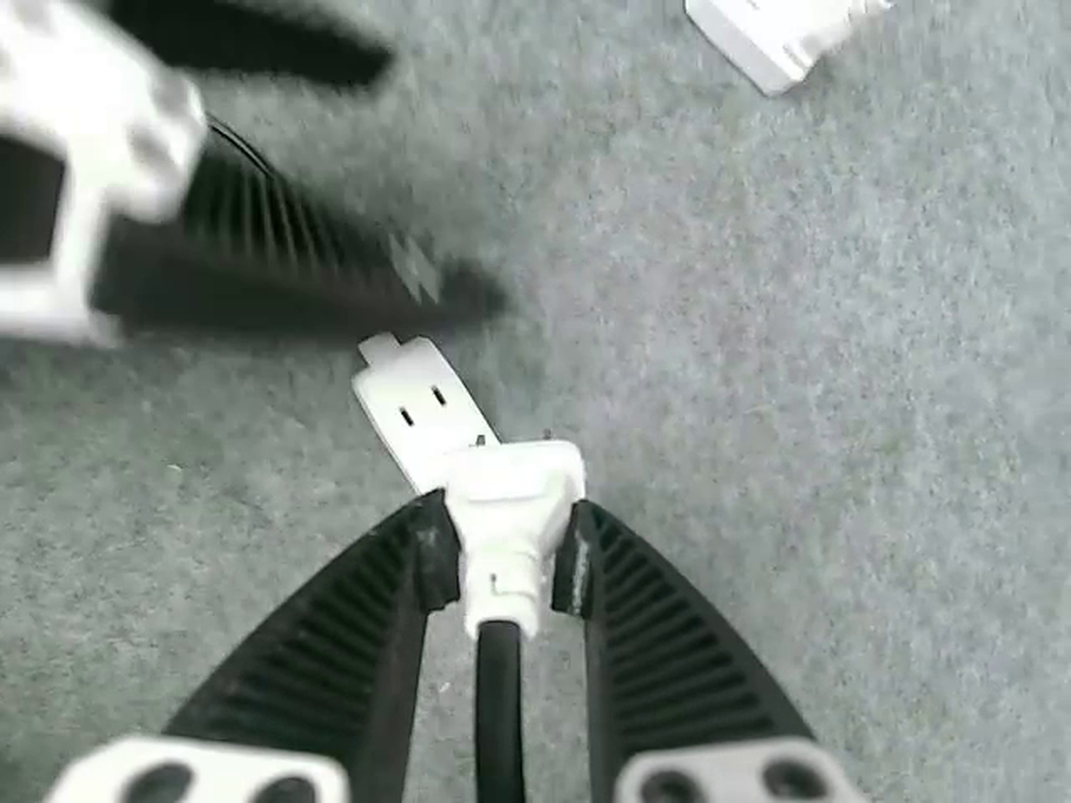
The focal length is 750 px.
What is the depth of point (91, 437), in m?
0.222
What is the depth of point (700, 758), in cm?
7.6
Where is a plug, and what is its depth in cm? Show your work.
Position in the image: (414, 397)
Edges: (376, 431), (458, 378)
Span in the image = sqrt((458 - 376)**2 + (431 - 378)**2) = 98 px
True span ~ 3.0 cm
Depth = focal length * true span / span in the image = 750 * 3.0 / 98 = 23.0 cm
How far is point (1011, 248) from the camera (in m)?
0.330
